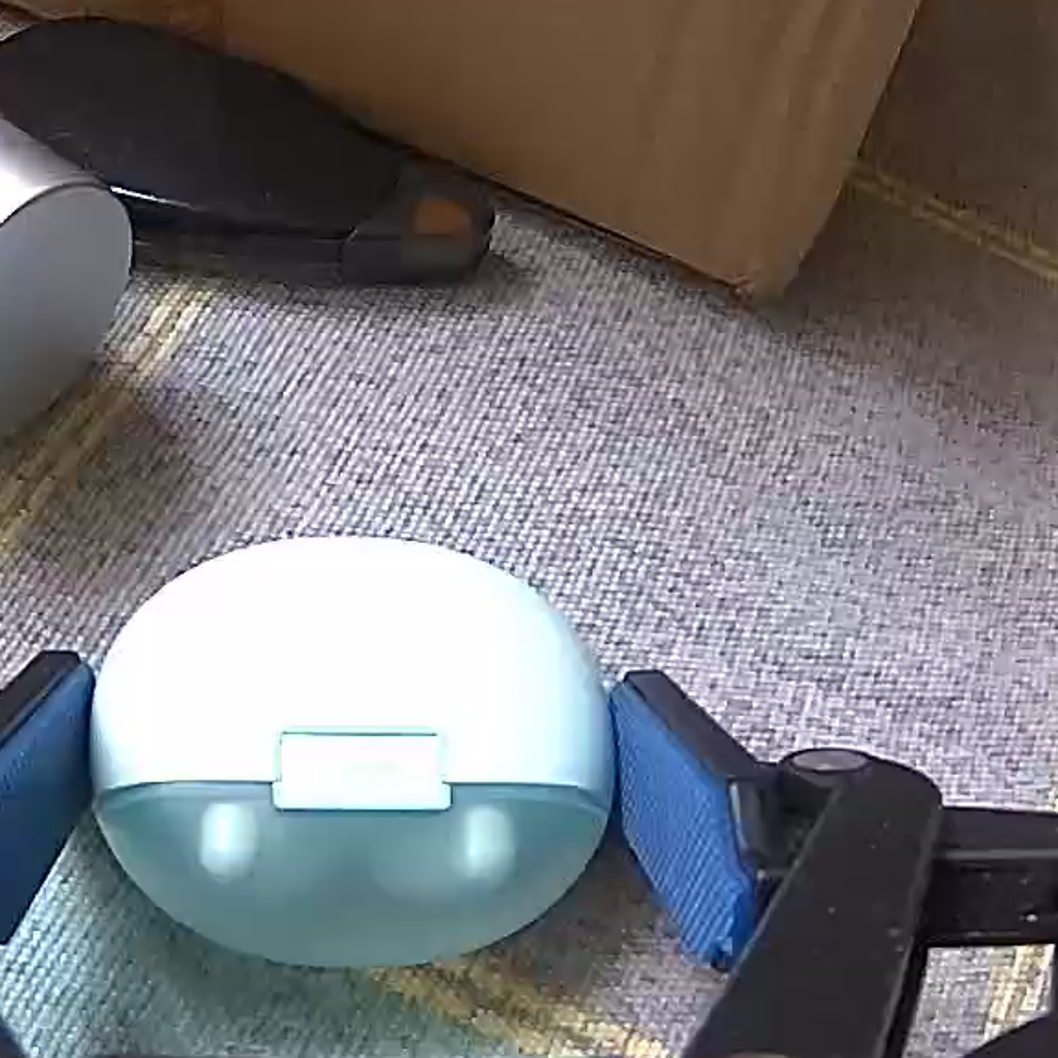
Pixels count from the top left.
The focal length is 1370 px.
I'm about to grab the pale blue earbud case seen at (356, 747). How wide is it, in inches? My estimate is 1.9 in.
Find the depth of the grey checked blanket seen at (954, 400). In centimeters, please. Depth: 20.1 cm.
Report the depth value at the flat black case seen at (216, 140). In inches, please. I'd say 8.1 in.
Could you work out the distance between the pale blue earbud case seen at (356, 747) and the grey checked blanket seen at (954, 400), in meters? Approximately 0.127 m.
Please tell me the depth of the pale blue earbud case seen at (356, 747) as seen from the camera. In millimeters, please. Close to 120 mm.
